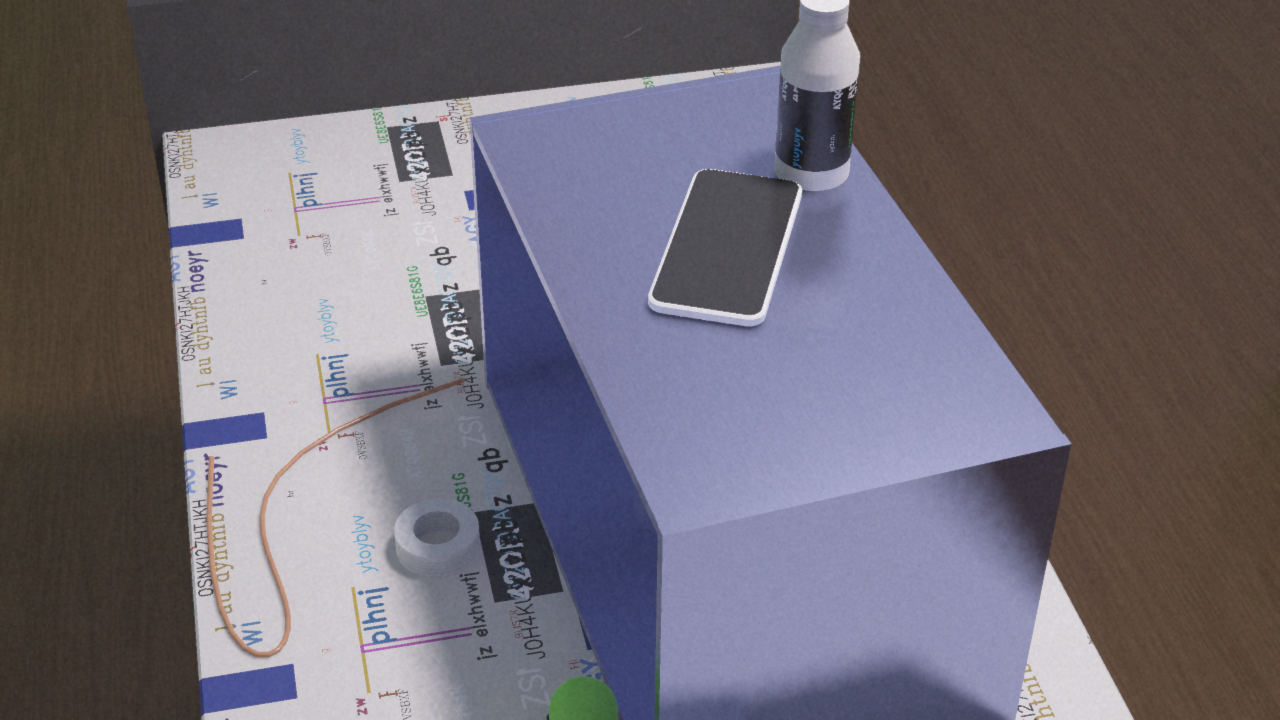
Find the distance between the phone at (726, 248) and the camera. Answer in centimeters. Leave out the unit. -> 119
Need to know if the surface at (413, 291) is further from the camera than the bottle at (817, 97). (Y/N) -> Y
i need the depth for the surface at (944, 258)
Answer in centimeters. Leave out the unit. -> 280
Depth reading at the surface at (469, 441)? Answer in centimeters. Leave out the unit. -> 142
